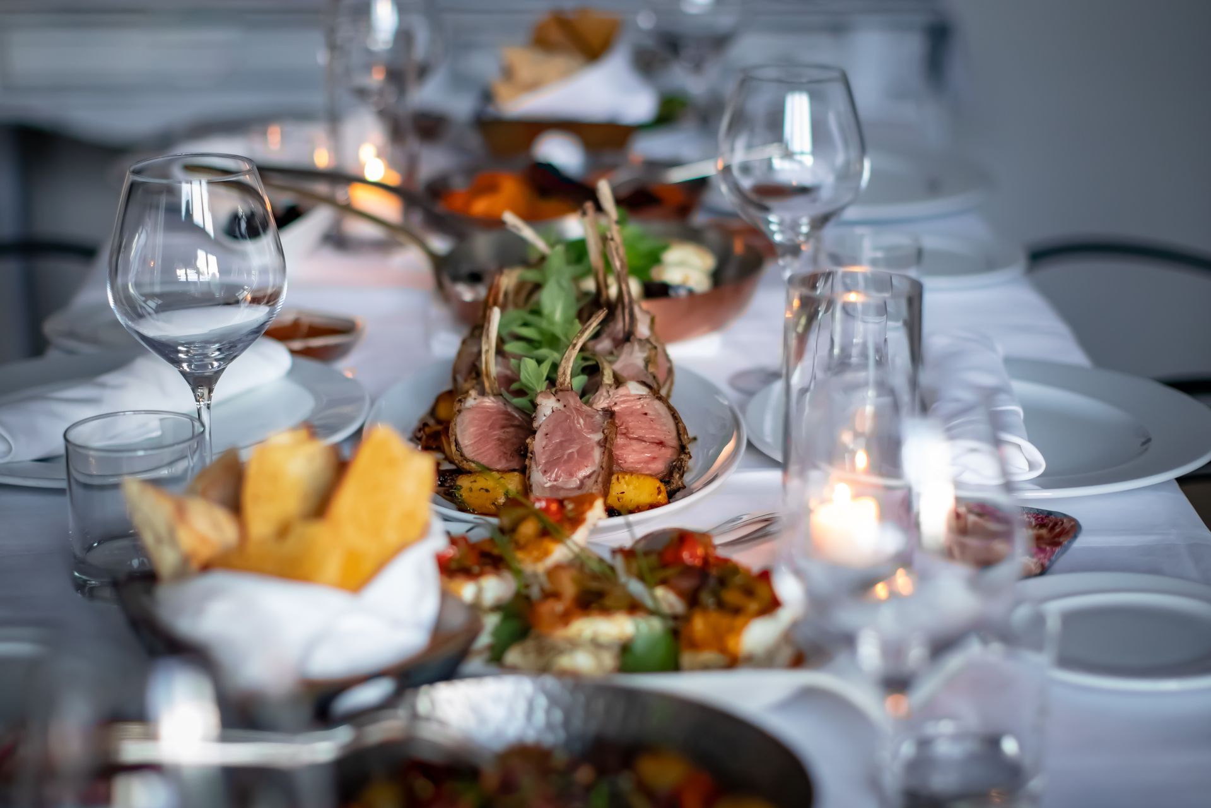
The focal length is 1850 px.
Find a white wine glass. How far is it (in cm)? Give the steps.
Pixel: (791, 161)
Edge pixels: (759, 389), (801, 64)
Size in the image = √((801 − 759)² + (389 − 64)²) = 328 px
Physical size ≈ 26.0 cm
Depth = focal length × physical size / size in the image = 1850 × 26.0 / 328 = 146.6 cm
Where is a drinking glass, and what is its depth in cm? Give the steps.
Pixel: (195, 266)
Edge pixels: (190, 154), (207, 459)
Size in the image = √((207 − 190)² + (459 − 154)²) = 305 px
Physical size ≈ 18.8 cm
Depth = focal length × physical size / size in the image = 1850 × 18.8 / 305 = 114.0 cm
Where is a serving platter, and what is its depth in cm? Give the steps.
Pixel: (687, 400)
Edge pixels: (367, 418), (742, 454)
Size in the image = √((742 − 367)² + (454 − 418)²) = 377 px
Physical size ≈ 27.1 cm
Depth = focal length × physical size / size in the image = 1850 × 27.1 / 377 = 133.0 cm
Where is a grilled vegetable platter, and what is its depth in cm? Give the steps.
Pixel: (610, 598)
Edge pixels: (439, 566), (789, 627)
Size in the image = √((789 − 439)² + (627 − 566)²) = 355 px
Physical size ≈ 19.7 cm
Depth = focal length × physical size / size in the image = 1850 × 19.7 / 355 = 102.7 cm
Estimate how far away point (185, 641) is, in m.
0.934
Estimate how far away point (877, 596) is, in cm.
93.6
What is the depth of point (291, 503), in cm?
96.6
